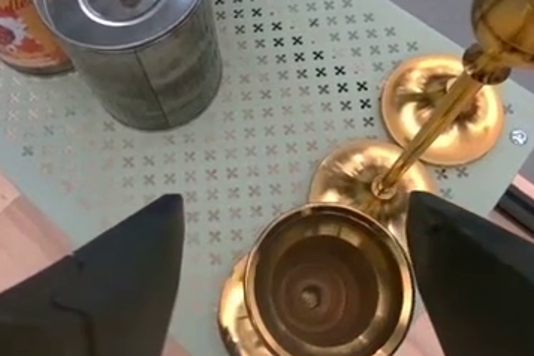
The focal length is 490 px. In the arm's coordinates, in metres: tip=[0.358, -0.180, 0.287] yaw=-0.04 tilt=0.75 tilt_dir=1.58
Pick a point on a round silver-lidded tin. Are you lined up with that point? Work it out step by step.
Round silver-lidded tin: pixel (127, 12)
Going straight down, the gripper lands at: (286, 281)
Error right in the image ≈ -0.066 m
Error up in the image ≈ 0.100 m
Image right, in the arm's axes = (cos(yaw), sin(yaw)) = (cos(-0.04), sin(-0.04)) = (0.999, -0.040)
Image up, in the arm's axes = (-sin(yaw), cos(yaw)) = (0.040, 0.999)
Move = error right · image right + error up · image up = -0.066 · (0.999, -0.040) + 0.100 · (0.040, 0.999) = (-0.062, 0.103) m
Target = tip + move = (0.358, -0.180) + (-0.062, 0.103) = (0.296, -0.077) m
Distance to move = √((-0.062)² + 0.103²) = 0.120 m
Lined up (within 0.02 m)? 0.120 ≥ 0.02, so no
